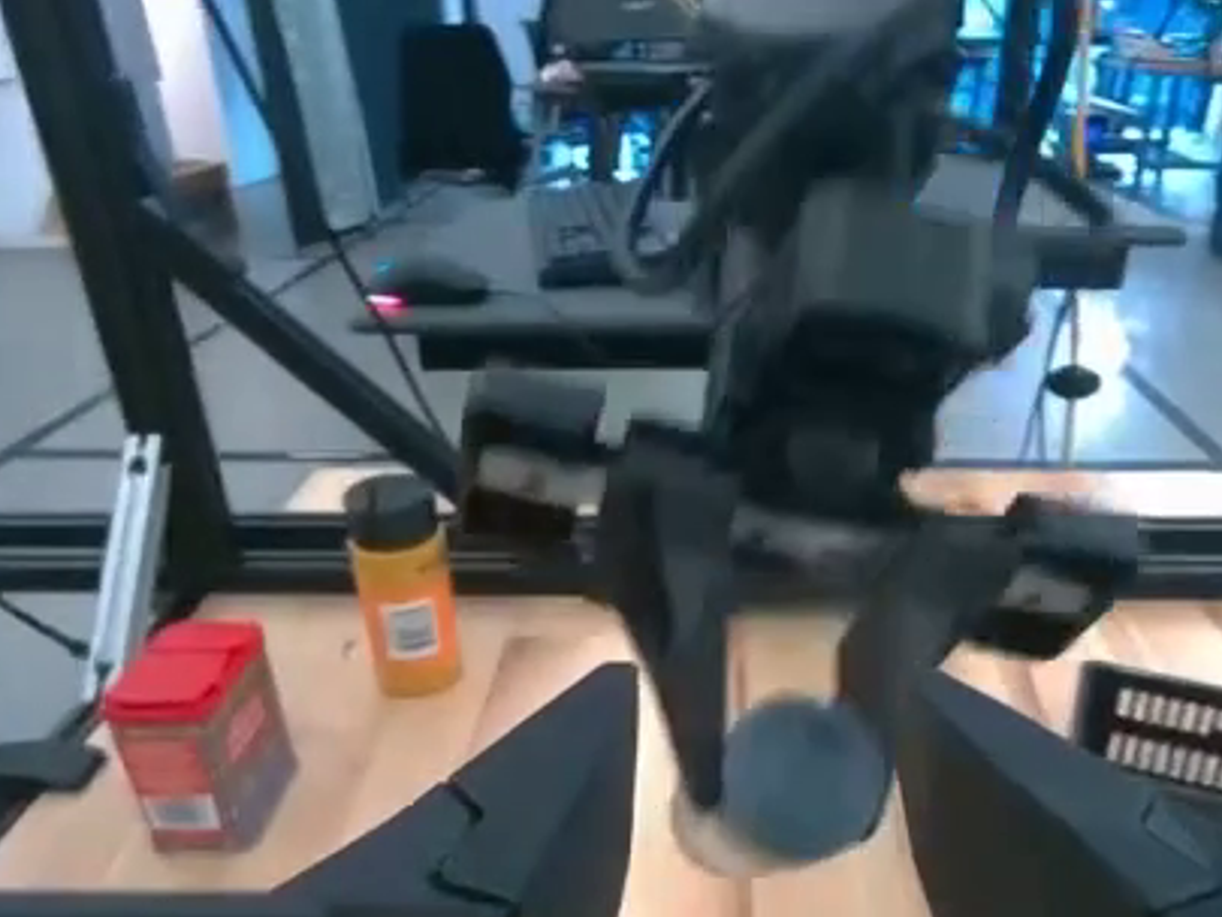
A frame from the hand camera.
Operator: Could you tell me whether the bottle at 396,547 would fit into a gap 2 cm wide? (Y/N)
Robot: N
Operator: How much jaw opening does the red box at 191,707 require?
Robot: 6.8 cm
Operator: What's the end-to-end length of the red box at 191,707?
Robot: 9.7 cm
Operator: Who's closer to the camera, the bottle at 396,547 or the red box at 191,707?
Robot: The red box
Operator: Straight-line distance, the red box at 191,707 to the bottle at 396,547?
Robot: 12.3 cm
